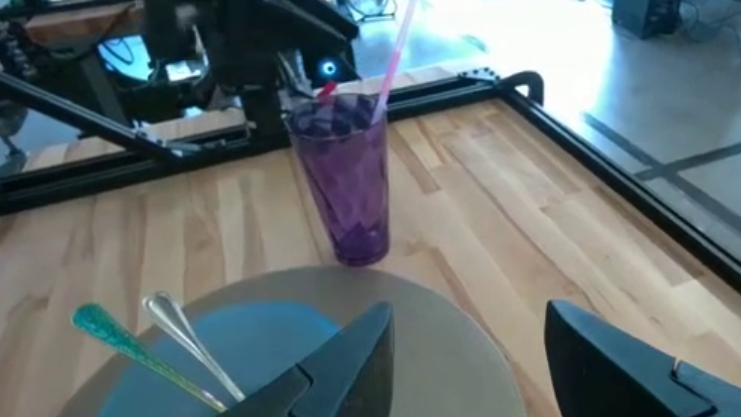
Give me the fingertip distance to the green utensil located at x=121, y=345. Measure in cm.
34.2 centimetres.

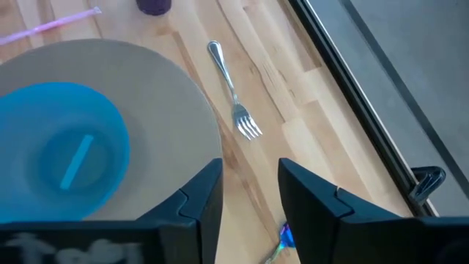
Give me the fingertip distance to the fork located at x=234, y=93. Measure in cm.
29.5 centimetres.

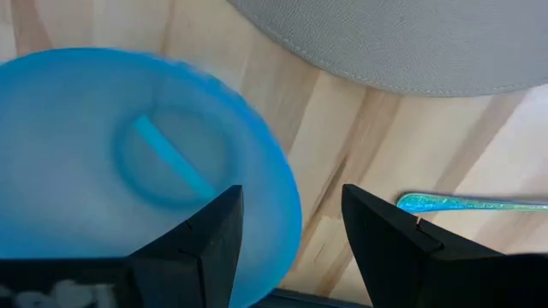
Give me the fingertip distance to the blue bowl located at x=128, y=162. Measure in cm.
13.7 centimetres.

